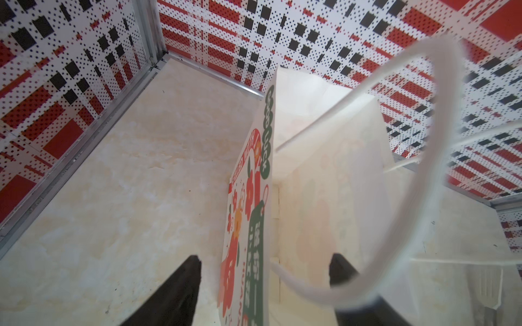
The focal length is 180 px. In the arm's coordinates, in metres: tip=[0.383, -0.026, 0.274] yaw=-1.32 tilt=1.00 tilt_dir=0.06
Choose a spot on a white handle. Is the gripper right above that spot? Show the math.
White handle: pixel (440, 169)
Spot straight below the gripper: (254, 267)
Gap right in the image ~ 0.029 m
Gap up in the image ~ 0.021 m
Image right, in the arm's axes = (cos(yaw), sin(yaw)) = (cos(-1.32), sin(-1.32)) = (0.248, -0.969)
Image up, in the arm's axes = (-sin(yaw), cos(yaw)) = (0.969, 0.248)
Move = gap right * image right + gap up * image up = 0.029 * (0.248, -0.969) + 0.021 * (0.969, 0.248) = (0.028, -0.023) m
New position = tip + move = (0.383, -0.026) + (0.028, -0.023) = (0.411, -0.049) m
Length of the move = sqrt(0.028**2 + (-0.023)**2) = 0.036 m
Lined up (within 0.02 m)? 0.036 >= 0.02, so no
